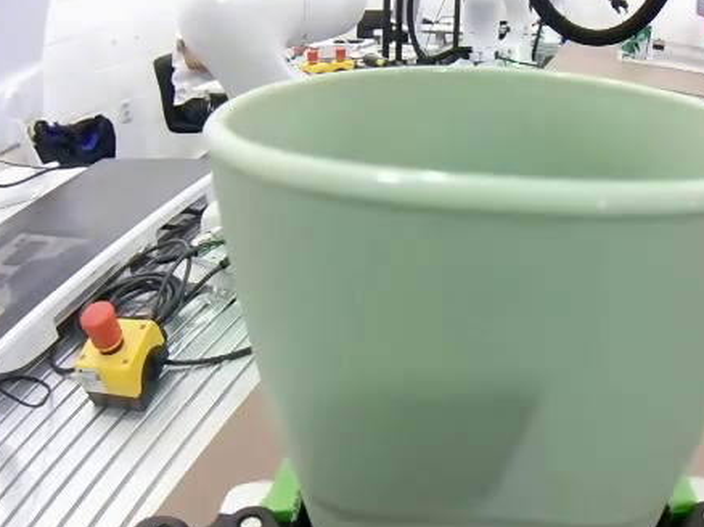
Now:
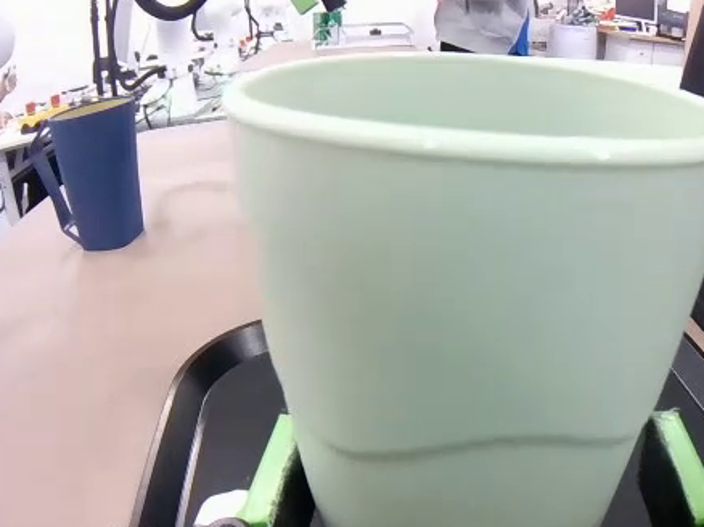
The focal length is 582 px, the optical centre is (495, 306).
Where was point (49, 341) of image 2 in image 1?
hidden
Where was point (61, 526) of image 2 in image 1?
out of view
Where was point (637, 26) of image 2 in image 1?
out of view
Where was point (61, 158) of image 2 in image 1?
hidden
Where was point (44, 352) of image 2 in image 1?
hidden
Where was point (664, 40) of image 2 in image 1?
out of view
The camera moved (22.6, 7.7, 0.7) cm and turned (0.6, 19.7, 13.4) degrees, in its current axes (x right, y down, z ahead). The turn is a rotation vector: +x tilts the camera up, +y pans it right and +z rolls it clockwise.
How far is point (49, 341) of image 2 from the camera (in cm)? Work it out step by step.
Match in image 1: hidden, so can't triangulate
Depth by eye: about 30.1 cm
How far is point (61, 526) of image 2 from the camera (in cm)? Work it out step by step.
Match in image 1: out of view, so can't triangulate
Depth by eye: about 18.8 cm
